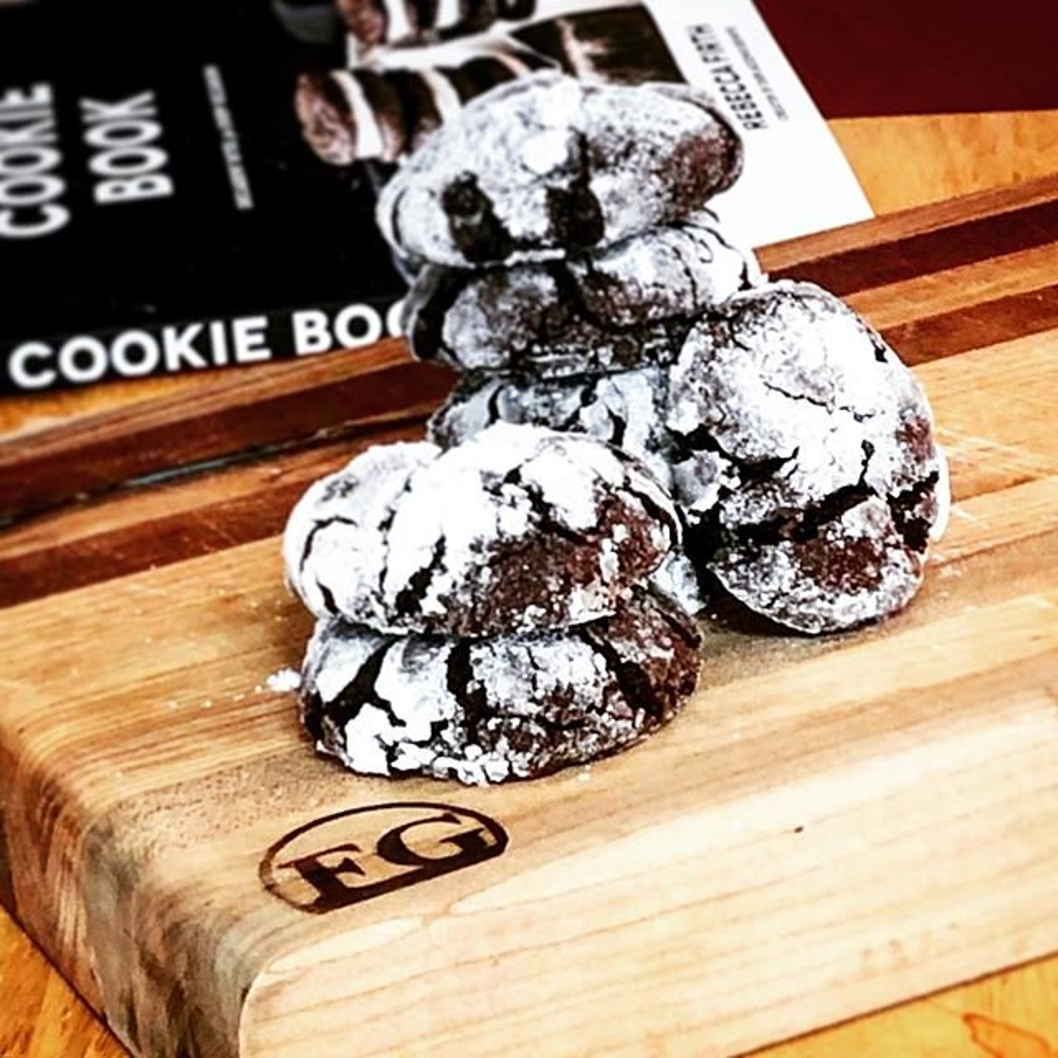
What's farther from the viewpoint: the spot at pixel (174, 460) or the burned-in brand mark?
the spot at pixel (174, 460)

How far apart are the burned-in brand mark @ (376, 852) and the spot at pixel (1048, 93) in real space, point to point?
185 mm

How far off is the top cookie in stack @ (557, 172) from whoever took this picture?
558 mm

